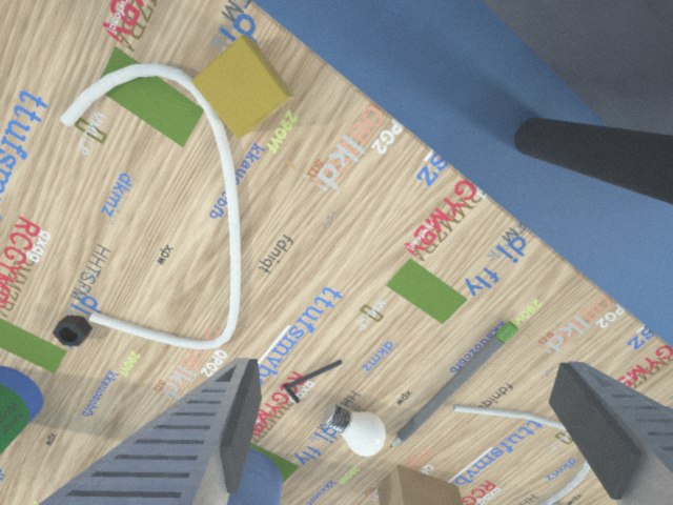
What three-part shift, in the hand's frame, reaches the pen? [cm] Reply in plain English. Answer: 6.9 centimeters to the right, 12.6 centimeters down and 14.0 centimeters forward to get there.
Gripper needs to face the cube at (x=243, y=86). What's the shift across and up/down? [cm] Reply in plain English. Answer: About 6.7 centimeters to the left and 7.9 centimeters up.
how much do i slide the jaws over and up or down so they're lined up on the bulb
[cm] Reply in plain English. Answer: Move 0.7 centimeters to the left and 15.7 centimeters down.
